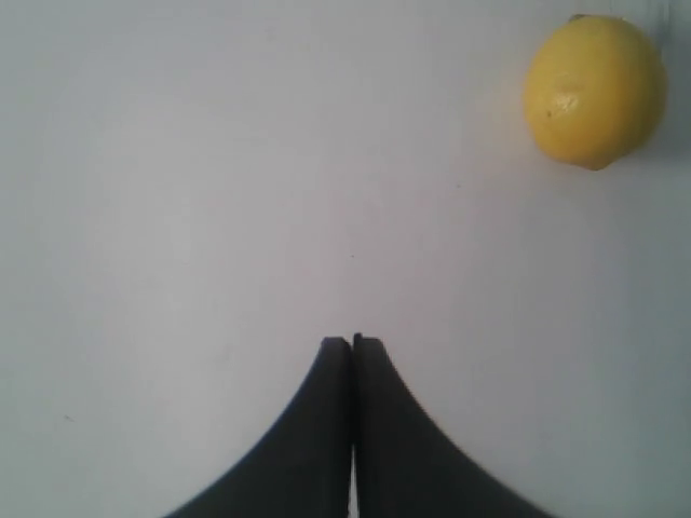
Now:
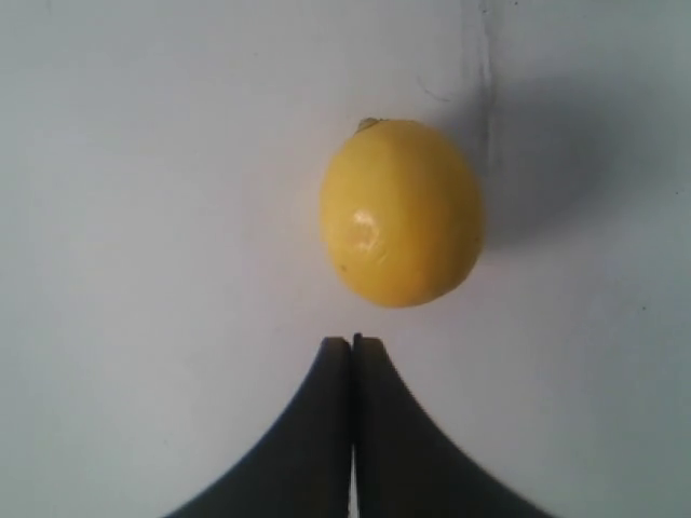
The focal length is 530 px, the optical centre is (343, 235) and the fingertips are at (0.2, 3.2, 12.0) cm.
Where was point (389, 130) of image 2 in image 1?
[601, 18]
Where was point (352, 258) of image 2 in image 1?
[559, 107]
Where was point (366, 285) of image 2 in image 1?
[565, 134]
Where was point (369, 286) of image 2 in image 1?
[569, 133]
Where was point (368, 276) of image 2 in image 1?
[572, 123]
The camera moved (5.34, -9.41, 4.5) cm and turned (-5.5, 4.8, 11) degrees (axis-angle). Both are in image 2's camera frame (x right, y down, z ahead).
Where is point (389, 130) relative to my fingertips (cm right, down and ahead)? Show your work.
Match in image 1: (601, 18)
Lens distortion: small
With the camera's turn undone = (601, 18) rotated by (5.5, -4.8, -11) degrees = (508, -78)
Disparity in y = -78 - 130 = -208 px
Pixels from centre = -78 - 235 = -313 px
Depth = (focal length * move down - pixels from centre * move ahead) / disparity = (530 * (-9.41) - (-313) * 4.5) / (-208) = (-4987.3 - (-1408.5)) / (-208) = -3578.8 / (-208) = 17.2 cm
Right of the camera = (x - centre x) * depth / focal length = (389 - 343) * 17.2 / 530 = 1.5 cm
Down from the camera = (y - centre y) * depth / focal length = (130 - 235) * 17.2 / 530 = -3.4 cm
Offset = (right, down, depth) - fingertips = (1.5, -3.4, 17.2) - (0.2, 3.2, 12.0) = (1.3, -6.6, 5.2) cm
Between the fingers? no
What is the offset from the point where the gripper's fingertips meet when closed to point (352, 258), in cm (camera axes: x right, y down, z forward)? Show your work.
Match in image 1: (559, 107)
Lens distortion: small
With the camera's turn undone = (559, 107) rotated by (5.5, -4.8, -11) degrees = (482, 21)
Disparity in y = 21 - 258 = -237 px
Pixels from centre = 21 - 235 = -214 px
Depth = (focal length * move down - pixels from centre * move ahead) / disparity = (530 * (-9.41) - (-214) * 4.5) / (-237) = (-4987.3 - (-963)) / (-237) = -4024.3 / (-237) = 17.0 cm
Right of the camera = (x - centre x) * depth / focal length = (352 - 343) * 17.0 / 530 = 0.3 cm
Down from the camera = (y - centre y) * depth / focal length = (258 - 235) * 17.0 / 530 = 0.7 cm
Offset = (right, down, depth) - fingertips = (0.3, 0.7, 17.0) - (0.2, 3.2, 12.0) = (0.1, -2.5, 5.0) cm
Between the fingers? no
